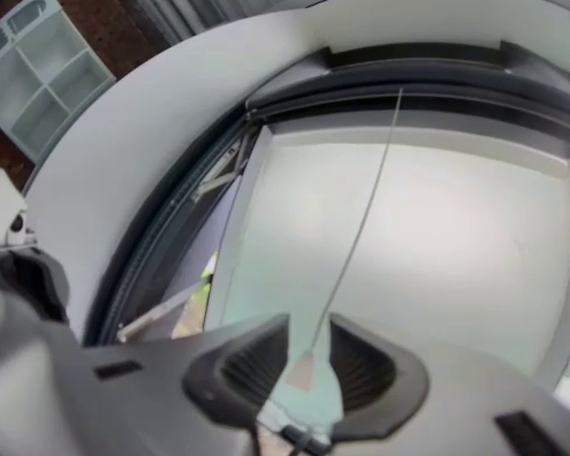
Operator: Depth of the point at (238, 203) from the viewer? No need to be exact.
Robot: 49 cm
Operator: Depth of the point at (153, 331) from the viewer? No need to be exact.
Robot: 40 cm
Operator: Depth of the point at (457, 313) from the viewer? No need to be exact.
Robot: 18 cm
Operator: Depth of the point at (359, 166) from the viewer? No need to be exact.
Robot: 34 cm
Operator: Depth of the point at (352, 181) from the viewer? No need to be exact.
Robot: 34 cm
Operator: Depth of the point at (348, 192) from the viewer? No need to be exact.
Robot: 34 cm
